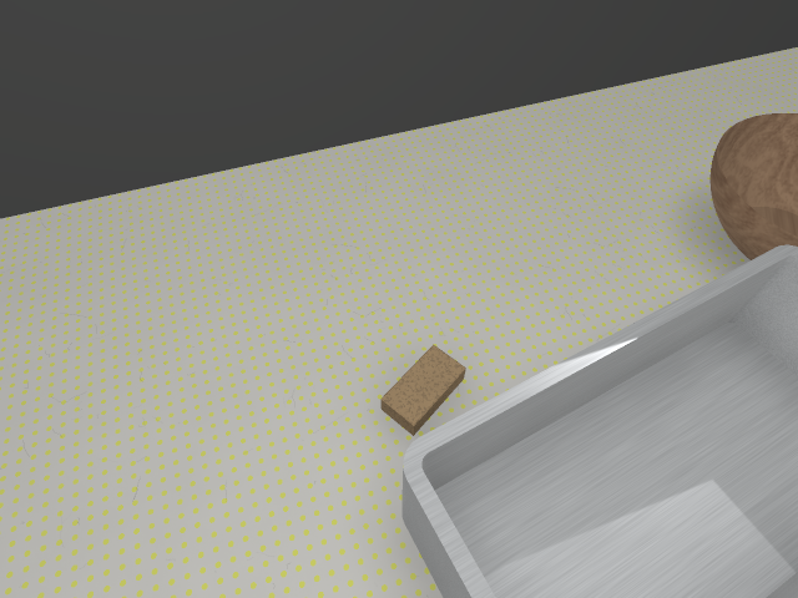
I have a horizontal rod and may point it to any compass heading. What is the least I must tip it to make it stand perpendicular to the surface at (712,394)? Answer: about 90°
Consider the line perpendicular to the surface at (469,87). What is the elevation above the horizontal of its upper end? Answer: about 0°
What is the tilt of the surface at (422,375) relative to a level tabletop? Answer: about 0°
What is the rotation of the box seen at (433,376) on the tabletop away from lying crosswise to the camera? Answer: about 49°
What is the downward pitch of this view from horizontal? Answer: about 54°
